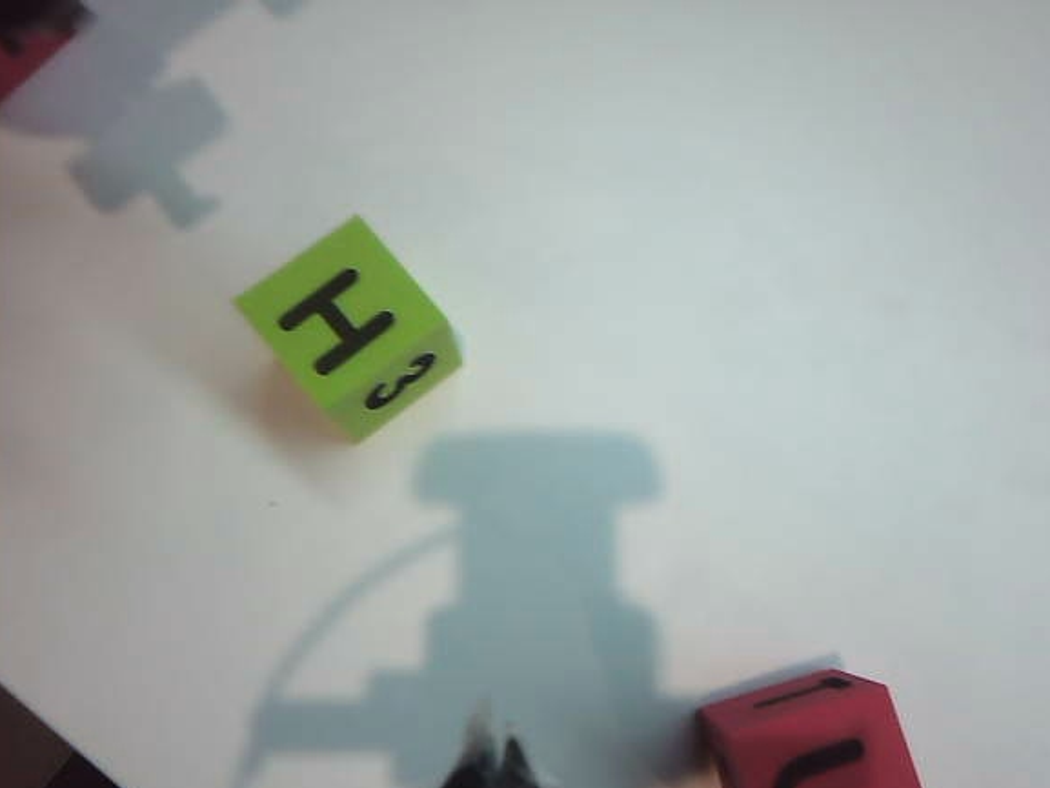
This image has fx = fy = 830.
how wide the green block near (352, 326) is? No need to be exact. 5 centimeters
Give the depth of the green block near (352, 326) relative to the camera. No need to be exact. 27 centimeters
